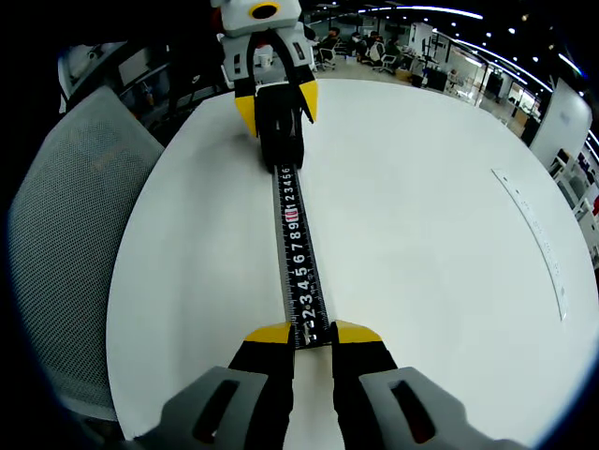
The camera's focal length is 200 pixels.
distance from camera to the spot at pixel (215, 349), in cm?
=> 11.4 cm
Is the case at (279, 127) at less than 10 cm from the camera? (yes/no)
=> No
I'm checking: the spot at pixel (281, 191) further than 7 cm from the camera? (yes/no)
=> Yes
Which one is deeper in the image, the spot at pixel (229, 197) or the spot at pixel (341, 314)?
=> The spot at pixel (229, 197)
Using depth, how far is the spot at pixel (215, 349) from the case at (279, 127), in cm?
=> 19.5 cm
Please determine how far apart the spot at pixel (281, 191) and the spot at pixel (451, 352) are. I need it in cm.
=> 20.4 cm
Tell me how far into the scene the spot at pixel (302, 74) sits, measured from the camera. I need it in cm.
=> 16.3 cm
